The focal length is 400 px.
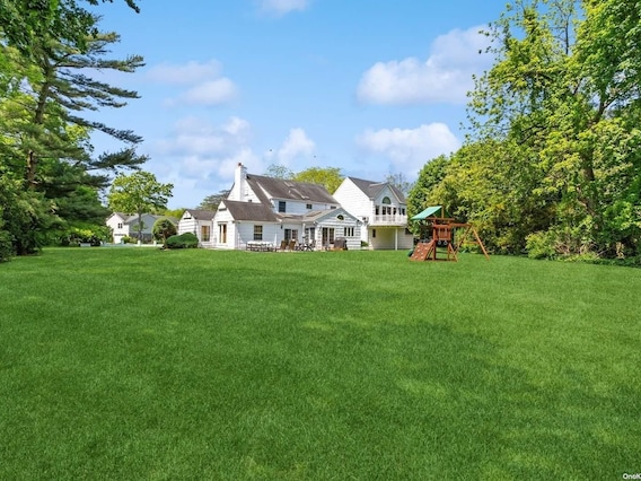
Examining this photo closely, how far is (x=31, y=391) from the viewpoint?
4.04 meters

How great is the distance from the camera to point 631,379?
4.76 meters

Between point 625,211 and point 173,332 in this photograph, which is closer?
point 173,332

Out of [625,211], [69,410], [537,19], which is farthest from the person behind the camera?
[537,19]

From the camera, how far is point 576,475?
2.91m

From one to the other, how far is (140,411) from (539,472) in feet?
11.0

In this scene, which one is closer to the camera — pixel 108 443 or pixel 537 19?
pixel 108 443

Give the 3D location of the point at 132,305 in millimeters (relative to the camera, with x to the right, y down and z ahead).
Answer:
(-3688, 1273, 7772)

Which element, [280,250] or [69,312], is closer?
[69,312]

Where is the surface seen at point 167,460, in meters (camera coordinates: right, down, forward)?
(-1.13, 1.63, 2.95)

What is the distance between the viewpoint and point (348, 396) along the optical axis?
4.11 m

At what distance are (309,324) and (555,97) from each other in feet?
72.3

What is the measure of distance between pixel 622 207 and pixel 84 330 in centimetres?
2256

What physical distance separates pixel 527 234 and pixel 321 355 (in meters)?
26.0

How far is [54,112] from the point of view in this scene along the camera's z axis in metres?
24.2

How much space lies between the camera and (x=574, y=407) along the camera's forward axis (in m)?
4.05

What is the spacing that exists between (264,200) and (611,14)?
2587 centimetres

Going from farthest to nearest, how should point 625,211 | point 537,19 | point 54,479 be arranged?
1. point 537,19
2. point 625,211
3. point 54,479

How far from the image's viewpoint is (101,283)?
997 cm

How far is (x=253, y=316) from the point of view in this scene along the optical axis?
7.16 metres

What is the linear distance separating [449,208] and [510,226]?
688cm

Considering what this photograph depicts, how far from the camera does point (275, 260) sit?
60.0 feet

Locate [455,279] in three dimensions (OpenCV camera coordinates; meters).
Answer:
(4.12, 1.19, 12.42)
